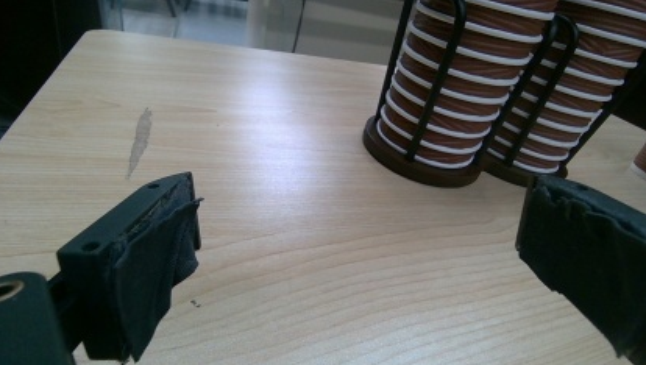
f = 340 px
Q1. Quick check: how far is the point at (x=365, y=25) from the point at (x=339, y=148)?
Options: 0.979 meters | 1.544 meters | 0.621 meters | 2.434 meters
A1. 1.544 meters

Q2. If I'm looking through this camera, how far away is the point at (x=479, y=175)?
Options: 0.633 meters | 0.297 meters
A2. 0.297 meters

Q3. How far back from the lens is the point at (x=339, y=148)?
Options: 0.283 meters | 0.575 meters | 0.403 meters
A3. 0.283 meters

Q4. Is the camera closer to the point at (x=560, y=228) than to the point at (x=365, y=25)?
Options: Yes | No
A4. Yes

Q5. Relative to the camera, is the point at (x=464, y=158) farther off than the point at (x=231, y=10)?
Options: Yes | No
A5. No

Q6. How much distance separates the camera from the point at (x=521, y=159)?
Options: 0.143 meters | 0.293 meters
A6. 0.293 meters

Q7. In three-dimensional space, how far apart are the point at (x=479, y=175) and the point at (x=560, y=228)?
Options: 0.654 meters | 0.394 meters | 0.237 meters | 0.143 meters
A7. 0.237 meters

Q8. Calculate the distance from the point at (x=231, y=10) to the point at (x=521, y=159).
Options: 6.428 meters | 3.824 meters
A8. 3.824 meters

